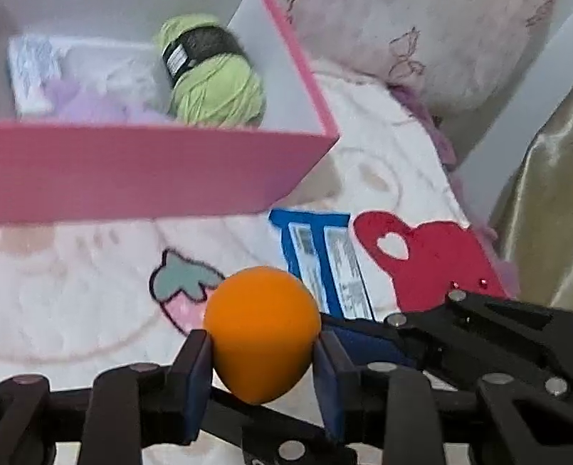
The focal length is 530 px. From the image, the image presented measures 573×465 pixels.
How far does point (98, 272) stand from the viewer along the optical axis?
1.185 feet

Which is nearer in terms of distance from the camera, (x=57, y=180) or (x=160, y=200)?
(x=57, y=180)

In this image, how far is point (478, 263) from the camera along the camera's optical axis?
0.57 meters

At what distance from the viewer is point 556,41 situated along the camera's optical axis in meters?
0.94

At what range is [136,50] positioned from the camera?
44.7 cm

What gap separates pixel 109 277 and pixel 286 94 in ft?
0.71

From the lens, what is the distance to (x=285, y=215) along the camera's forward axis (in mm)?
451

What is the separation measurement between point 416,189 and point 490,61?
27.0 cm

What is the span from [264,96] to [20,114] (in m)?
0.22

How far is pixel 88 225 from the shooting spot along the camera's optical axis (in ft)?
1.24

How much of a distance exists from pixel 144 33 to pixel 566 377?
1.550 ft

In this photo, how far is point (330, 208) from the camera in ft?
1.69

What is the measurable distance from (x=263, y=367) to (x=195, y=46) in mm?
355

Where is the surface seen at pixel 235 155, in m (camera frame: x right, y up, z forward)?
(-0.035, 0.054, 0.366)

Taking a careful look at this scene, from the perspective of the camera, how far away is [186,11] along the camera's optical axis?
47.7 cm

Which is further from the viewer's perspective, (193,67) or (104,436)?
(193,67)

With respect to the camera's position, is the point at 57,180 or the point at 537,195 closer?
the point at 57,180

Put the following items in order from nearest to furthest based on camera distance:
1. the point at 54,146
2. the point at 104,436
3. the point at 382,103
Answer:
the point at 104,436, the point at 54,146, the point at 382,103

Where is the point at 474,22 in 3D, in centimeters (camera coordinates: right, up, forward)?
(25.2, 27.6, 63.5)

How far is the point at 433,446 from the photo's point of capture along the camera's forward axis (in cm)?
7.4

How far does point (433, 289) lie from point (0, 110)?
1.414 feet

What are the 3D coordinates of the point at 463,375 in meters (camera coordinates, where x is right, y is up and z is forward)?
(0.060, -0.049, 0.169)

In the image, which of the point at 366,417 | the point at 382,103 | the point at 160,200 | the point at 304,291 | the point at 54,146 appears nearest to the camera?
the point at 366,417
